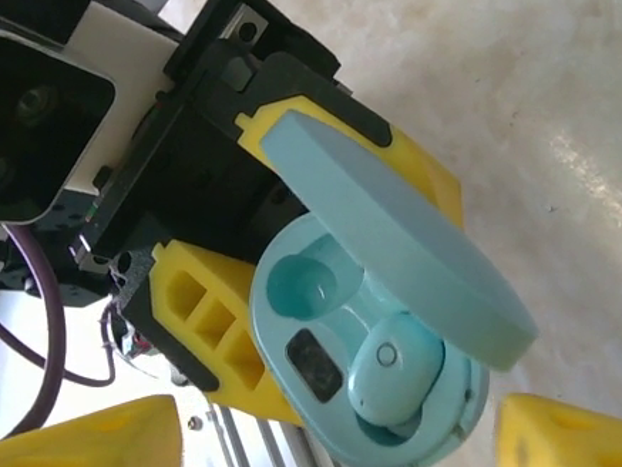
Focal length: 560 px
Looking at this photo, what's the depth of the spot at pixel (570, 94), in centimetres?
28.8 cm.
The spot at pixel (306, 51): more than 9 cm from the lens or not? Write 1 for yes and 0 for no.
1
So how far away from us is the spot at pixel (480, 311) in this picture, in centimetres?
The spot at pixel (480, 311) sits about 8.8 cm away.
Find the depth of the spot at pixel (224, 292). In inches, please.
It's roughly 5.5 in from the lens.
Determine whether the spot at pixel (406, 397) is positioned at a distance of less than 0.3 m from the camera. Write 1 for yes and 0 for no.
1
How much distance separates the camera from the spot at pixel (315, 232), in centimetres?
It's about 12.5 cm away.
